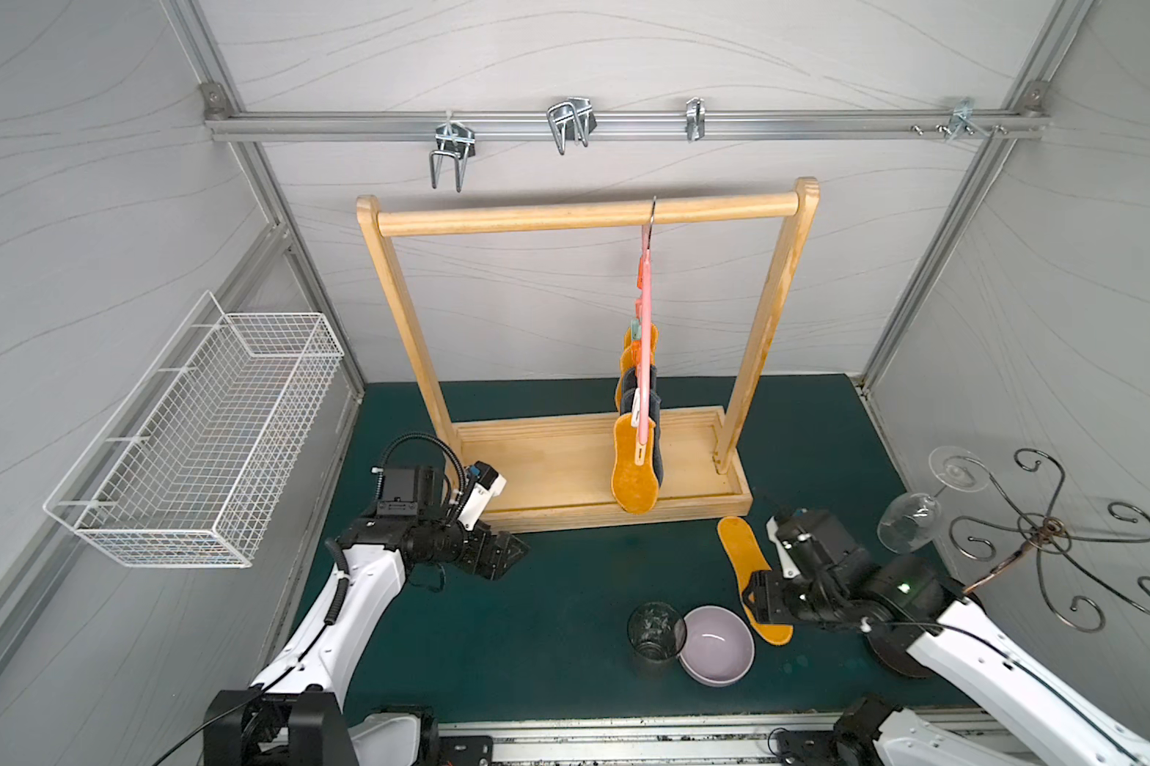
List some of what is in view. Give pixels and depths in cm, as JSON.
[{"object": "metal glass holder stand", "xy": [1047, 534], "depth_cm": 63.1}, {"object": "white wire basket", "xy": [244, 394], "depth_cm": 77.6}, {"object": "hanging wine glass", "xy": [958, 468], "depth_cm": 68.0}]
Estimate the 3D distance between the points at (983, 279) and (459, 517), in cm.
95.8
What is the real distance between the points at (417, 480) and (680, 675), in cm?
48.2
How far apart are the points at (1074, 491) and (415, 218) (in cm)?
94.8
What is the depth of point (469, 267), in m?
1.062
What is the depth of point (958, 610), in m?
0.495
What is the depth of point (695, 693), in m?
0.806
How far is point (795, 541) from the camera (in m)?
0.591
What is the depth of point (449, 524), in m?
0.731
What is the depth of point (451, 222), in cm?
62.7
